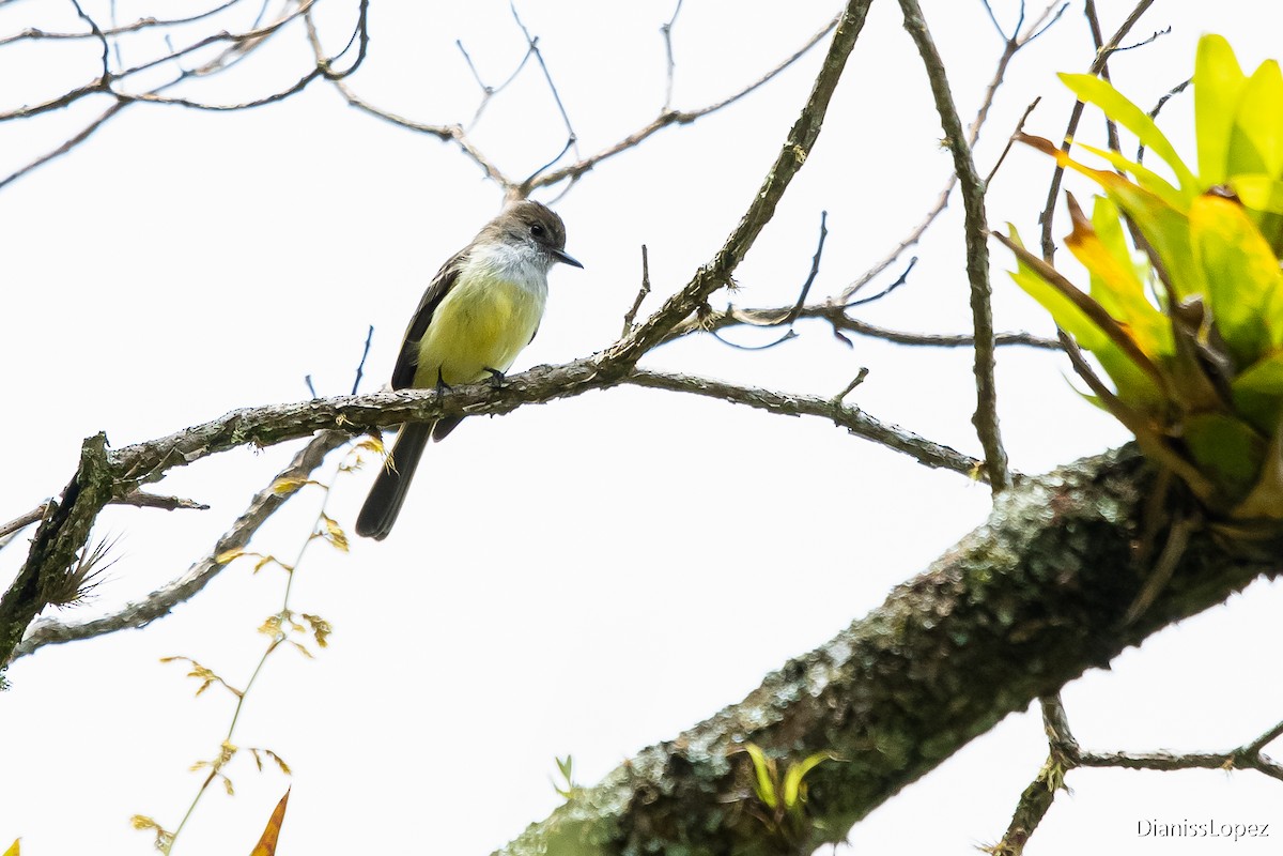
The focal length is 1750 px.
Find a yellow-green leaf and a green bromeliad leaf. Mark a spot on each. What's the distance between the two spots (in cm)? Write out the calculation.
Yellow-green leaf: at (1144, 218), depth ≈ 77.7 cm
Green bromeliad leaf: at (1215, 105), depth ≈ 79.2 cm
Offset in the image plane ≈ 6.4 cm
Depth offset = 79.2 - 77.7 = 1.5 cm
Total distance = sqrt(offset in the image plane^2 + depth offset^2) = sqrt(6.4^2 + 1.5^2) = 6.6 cm
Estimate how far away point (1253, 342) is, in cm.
75.0
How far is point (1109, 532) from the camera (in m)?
0.754
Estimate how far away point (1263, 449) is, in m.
0.739
